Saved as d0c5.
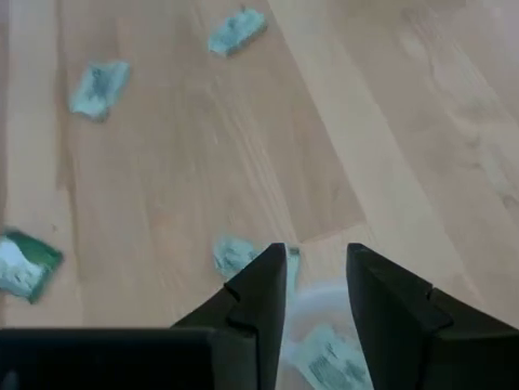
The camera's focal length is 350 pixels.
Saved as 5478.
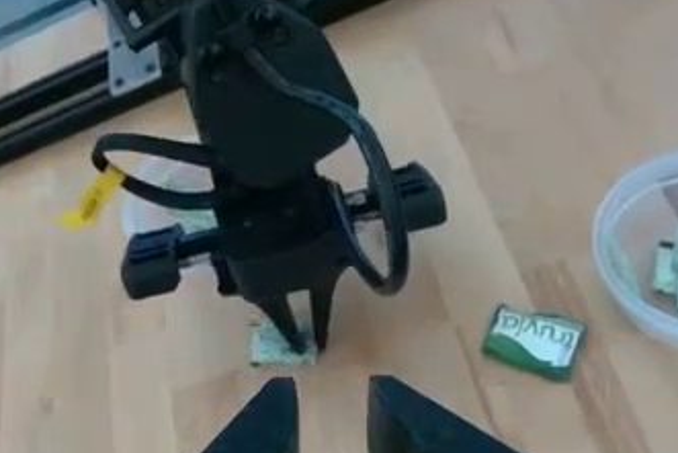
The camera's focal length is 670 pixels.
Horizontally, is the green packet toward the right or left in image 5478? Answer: Right
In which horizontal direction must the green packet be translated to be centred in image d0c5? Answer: Right
